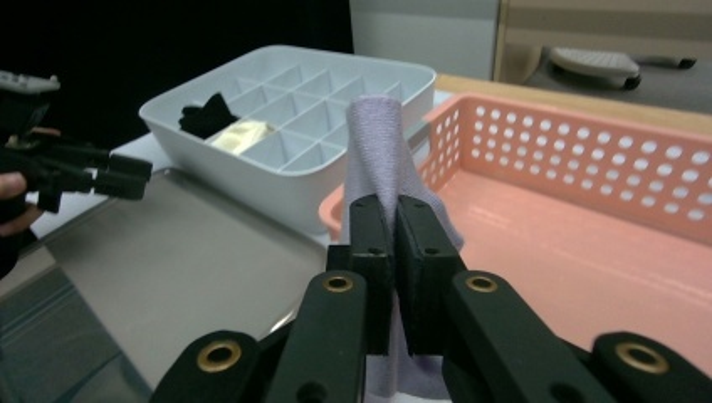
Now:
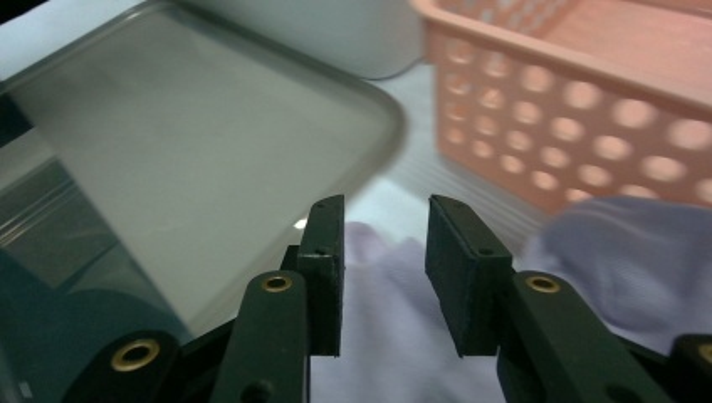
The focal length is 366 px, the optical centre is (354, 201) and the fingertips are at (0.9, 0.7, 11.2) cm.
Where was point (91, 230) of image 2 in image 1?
[90, 332]
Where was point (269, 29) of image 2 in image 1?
[243, 196]
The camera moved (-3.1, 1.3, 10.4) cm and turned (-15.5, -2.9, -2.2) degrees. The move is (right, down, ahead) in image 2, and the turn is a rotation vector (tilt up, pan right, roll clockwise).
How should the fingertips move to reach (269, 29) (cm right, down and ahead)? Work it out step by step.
In image 1: (243, 196)
Lens distortion: small
Corrected for the turn = (243, 196) rotated by (15.5, 2.9, 2.2) degrees = (261, 91)
Parallax in y = 91 - 29 = 62 px
Pixels from centre = 91 - 201 = -110 px
Depth = (focal length * move down - pixels from centre * move ahead) / parallax = (366 * 1.3 - (-110) * 10.4) / 62 = (475.8 - (-1144)) / 62 = 1619.8 / 62 = 26.1 cm
Right of the camera = (x - centre x) * depth / focal length = (269 - 354) * 26.1 / 366 = -6.1 cm
Down from the camera = (y - centre y) * depth / focal length = (29 - 201) * 26.1 / 366 = -12.3 cm
From the fingertips = (right, down, depth) - fingertips = (-6.1, -12.3, 26.1) - (0.9, 0.7, 11.2) = (-7.0, -13.0, 14.9) cm
Between the fingers? no
